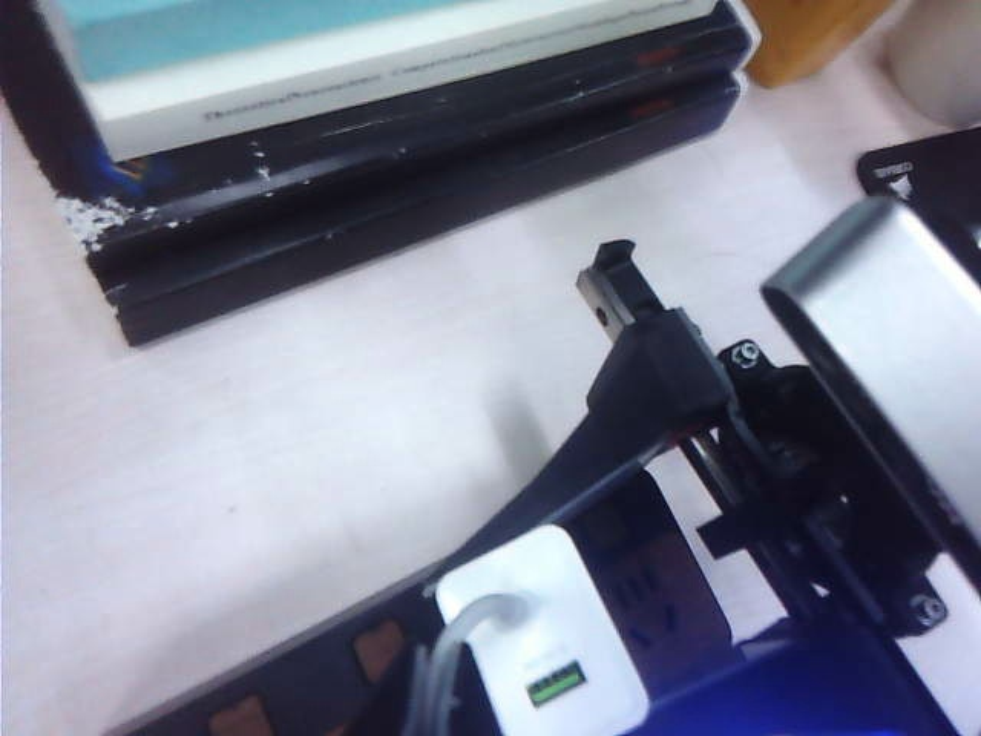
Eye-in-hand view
1. Along the gripper's pointing direction, would the strip @ column 659, row 591 lie beyond a 2 inches advance? (yes/no)
Yes
2. Find the depth of the charger @ column 538, row 644. Roughly is fine. Tell me briefly.
Estimated at 6 inches.
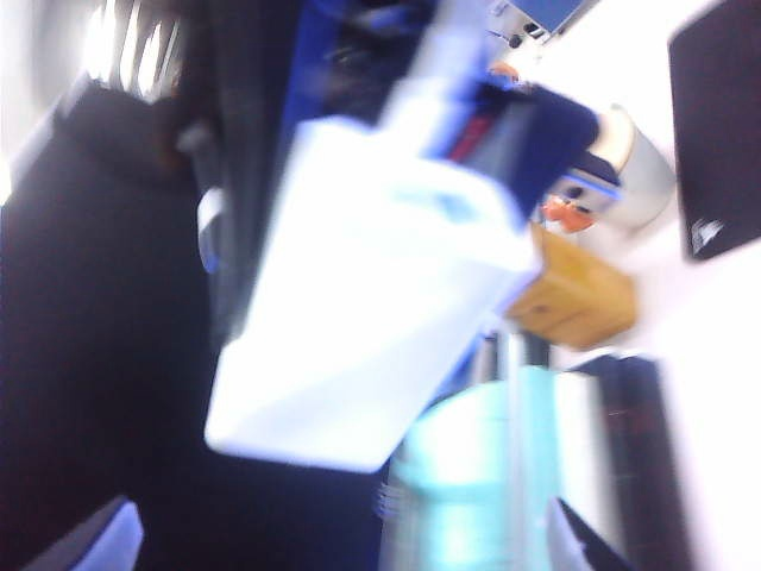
3. Along the gripper's pointing direction, would the white block @ column 370, row 299 lie beyond a 2 inches advance? (yes/no)
No
